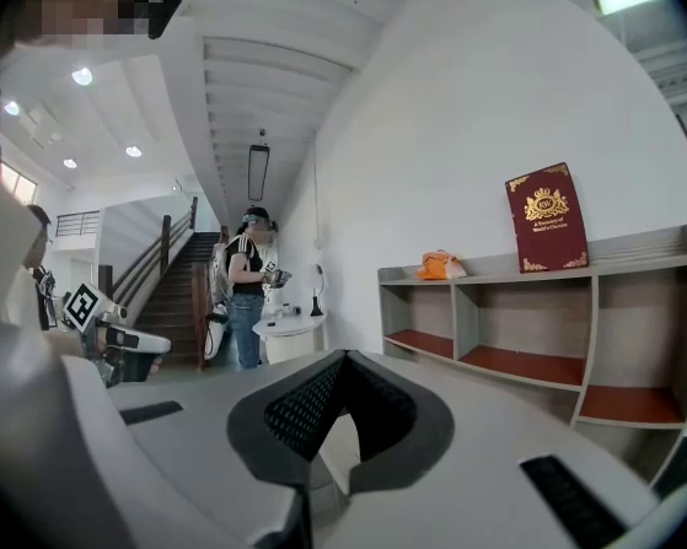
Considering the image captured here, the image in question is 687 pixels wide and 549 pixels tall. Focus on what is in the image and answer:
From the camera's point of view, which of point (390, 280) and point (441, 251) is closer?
point (441, 251)

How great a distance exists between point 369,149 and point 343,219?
48.1cm

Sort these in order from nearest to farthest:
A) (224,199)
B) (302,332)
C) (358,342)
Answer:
(302,332)
(358,342)
(224,199)

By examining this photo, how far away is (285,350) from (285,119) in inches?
81.94

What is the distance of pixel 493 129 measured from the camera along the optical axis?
355 mm

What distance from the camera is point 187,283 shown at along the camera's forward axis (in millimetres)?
3287

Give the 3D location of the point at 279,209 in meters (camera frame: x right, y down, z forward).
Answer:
(-1.351, -1.360, 3.651)

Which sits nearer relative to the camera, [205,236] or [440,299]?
[440,299]

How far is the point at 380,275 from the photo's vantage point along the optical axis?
71.2 cm

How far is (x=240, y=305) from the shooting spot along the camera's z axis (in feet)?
3.925

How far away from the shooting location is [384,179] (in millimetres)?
826

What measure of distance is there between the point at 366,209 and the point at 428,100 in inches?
23.74

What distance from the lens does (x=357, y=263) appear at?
1.111 m

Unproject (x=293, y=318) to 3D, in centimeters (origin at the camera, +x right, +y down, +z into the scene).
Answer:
(-34.7, 30.6, 124.3)

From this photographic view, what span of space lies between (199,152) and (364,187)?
6.412 ft

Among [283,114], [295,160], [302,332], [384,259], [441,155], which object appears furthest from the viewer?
[295,160]

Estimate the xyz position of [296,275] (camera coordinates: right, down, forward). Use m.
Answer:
(-0.654, 0.020, 2.553)

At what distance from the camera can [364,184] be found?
98.1cm

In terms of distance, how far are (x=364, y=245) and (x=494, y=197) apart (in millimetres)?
696

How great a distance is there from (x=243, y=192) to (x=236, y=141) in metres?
1.247

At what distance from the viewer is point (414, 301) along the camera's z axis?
2.368ft

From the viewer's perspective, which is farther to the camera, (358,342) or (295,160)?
(295,160)

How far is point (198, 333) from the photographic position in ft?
6.477
